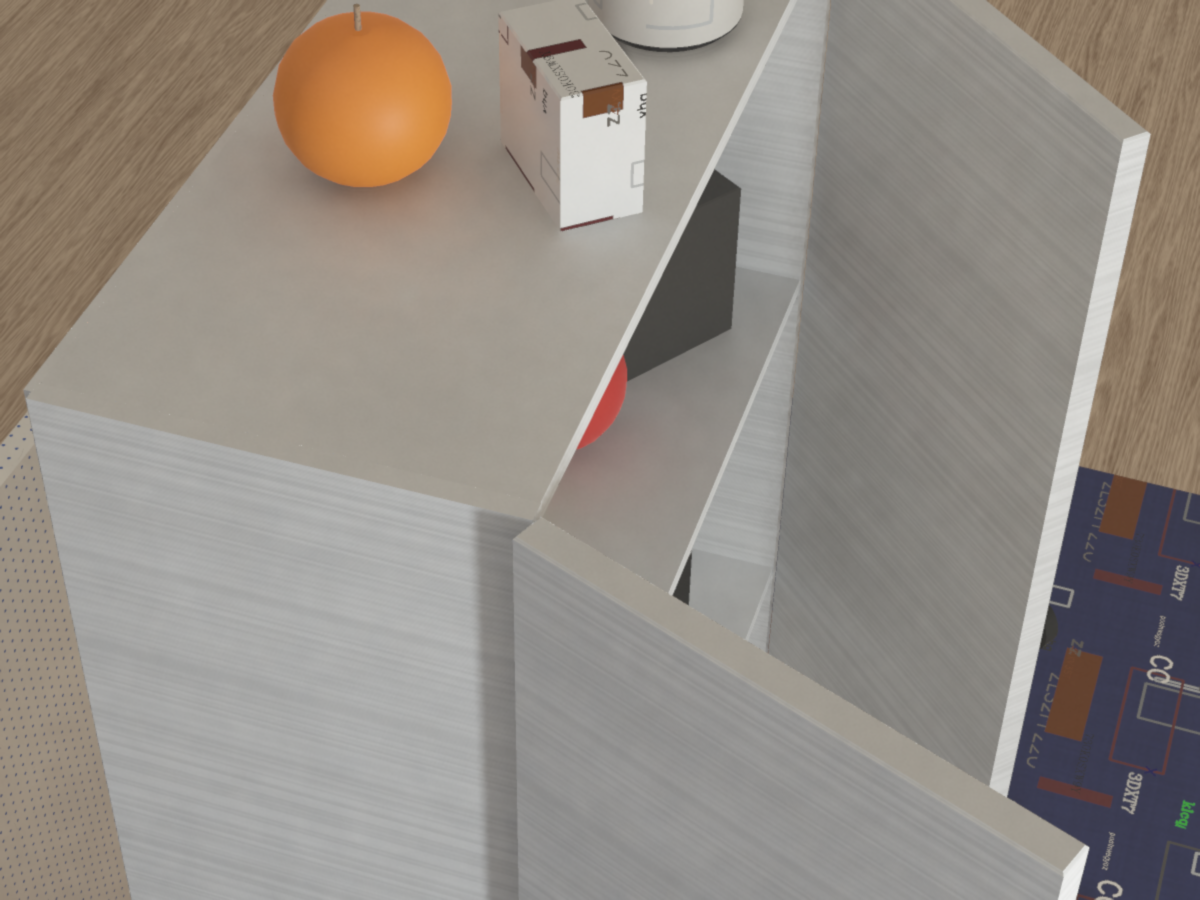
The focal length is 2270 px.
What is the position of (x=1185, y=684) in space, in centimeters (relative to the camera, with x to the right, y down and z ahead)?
(40.6, 16.2, 156.9)

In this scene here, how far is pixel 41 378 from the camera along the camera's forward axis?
793mm

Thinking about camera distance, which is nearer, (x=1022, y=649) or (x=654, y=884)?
(x=654, y=884)

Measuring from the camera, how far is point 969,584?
3.728ft

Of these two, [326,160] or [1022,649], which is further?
[1022,649]

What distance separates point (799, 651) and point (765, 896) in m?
0.596

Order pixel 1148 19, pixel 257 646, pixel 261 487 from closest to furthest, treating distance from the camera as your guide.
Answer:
1. pixel 261 487
2. pixel 257 646
3. pixel 1148 19

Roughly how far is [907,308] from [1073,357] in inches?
5.16

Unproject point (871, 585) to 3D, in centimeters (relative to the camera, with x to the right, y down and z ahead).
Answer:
(14.8, 7.4, 123.4)

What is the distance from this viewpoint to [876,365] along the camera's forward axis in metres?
1.150

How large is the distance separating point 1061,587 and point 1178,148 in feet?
6.317

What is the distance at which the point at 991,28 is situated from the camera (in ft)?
3.176

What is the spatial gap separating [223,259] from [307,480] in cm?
12.0

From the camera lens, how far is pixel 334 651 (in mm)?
823

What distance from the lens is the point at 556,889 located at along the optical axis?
84.9 centimetres

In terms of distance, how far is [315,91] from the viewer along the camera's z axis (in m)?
0.836

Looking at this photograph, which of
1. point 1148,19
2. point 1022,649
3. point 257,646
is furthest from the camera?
point 1148,19

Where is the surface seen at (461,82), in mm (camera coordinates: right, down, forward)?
(-57, -151, 932)

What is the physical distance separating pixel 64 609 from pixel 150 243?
2.516 ft

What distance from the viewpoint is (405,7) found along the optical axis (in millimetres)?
974

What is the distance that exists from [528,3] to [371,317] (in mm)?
220

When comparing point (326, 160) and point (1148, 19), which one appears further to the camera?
point (1148, 19)

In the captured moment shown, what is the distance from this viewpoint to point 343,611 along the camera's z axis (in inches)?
31.74
